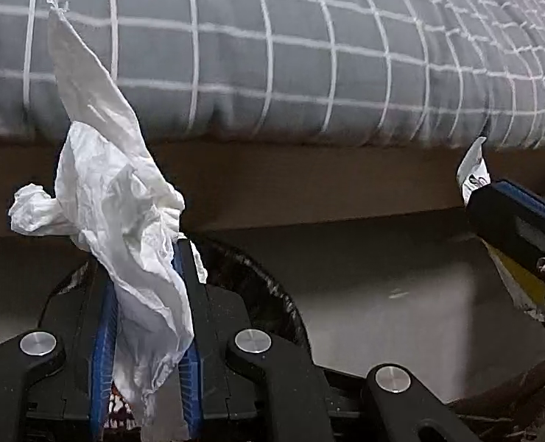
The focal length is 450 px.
**From the camera, how far is the surface at (170, 130)? Tell me briefly.**
The surface at (170, 130) sits about 26.2cm away.

**How far into the scene is the surface at (65, 375), counting from the camera? Tell me briefly.**
The surface at (65, 375) sits about 6.9cm away.

**Please report the distance between the lens and the surface at (204, 20). Tell me briefly.**
Maybe 24.7cm.

